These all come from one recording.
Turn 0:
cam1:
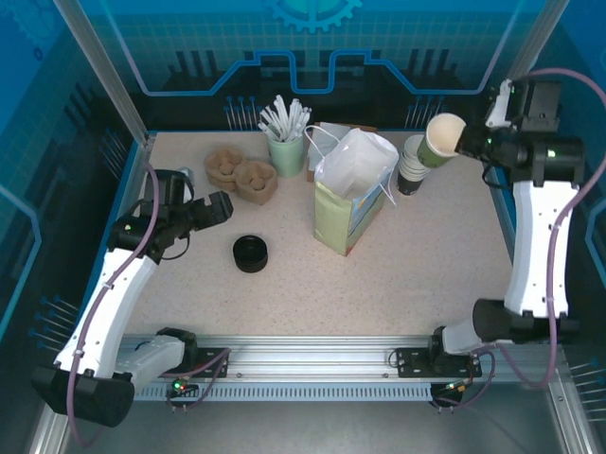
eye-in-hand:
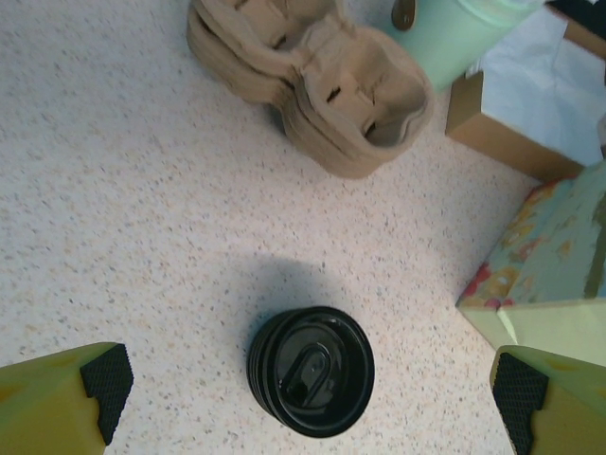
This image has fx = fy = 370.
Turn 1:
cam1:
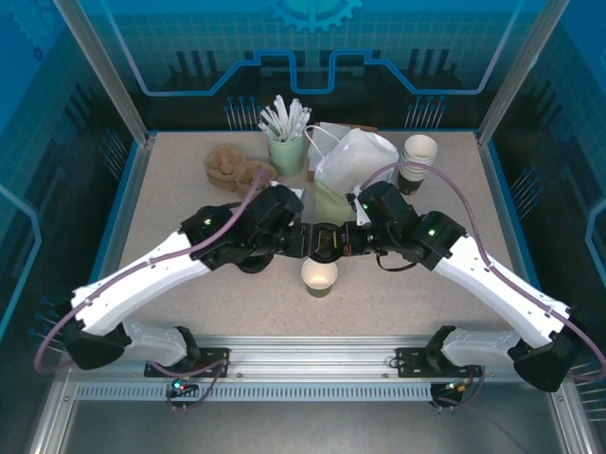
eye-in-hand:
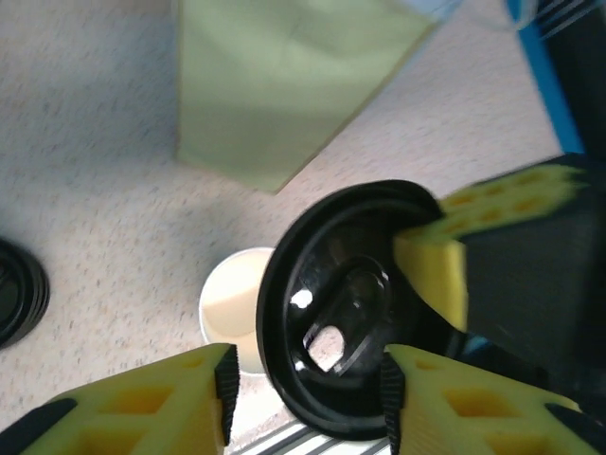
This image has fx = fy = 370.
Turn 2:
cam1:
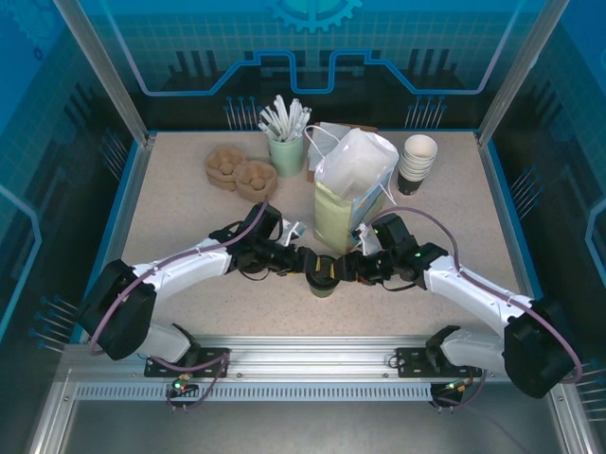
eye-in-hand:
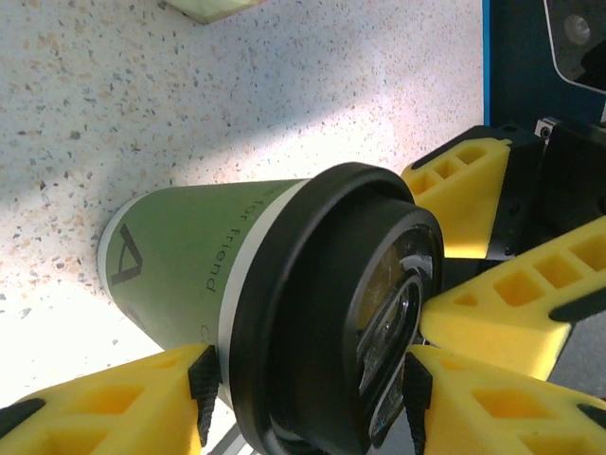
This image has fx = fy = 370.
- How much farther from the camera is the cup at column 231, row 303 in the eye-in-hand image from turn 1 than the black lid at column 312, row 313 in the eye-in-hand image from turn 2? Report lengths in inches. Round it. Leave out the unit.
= 11
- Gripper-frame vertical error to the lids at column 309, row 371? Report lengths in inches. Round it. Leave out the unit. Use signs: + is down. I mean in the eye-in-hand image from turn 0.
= 6
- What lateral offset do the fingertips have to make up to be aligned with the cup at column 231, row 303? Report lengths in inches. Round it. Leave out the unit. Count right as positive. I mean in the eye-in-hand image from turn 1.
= -3
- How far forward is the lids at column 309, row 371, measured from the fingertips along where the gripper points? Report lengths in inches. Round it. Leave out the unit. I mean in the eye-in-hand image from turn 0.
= 5
